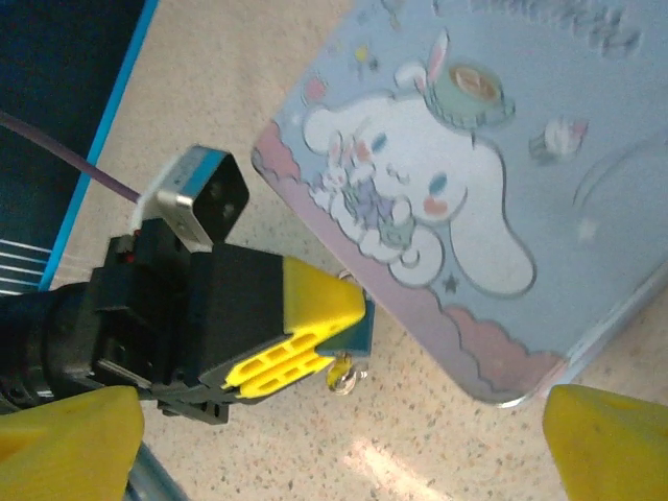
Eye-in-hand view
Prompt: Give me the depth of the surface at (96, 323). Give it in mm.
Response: Approx. 144 mm.

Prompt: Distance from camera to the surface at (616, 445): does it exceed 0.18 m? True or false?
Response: False.

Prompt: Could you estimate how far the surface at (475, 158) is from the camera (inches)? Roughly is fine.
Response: Approx. 6 in.

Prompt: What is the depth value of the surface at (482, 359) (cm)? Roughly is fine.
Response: Approx. 13 cm.

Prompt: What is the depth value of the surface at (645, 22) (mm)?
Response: Approx. 119 mm.

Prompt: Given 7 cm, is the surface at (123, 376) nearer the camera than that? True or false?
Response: False.

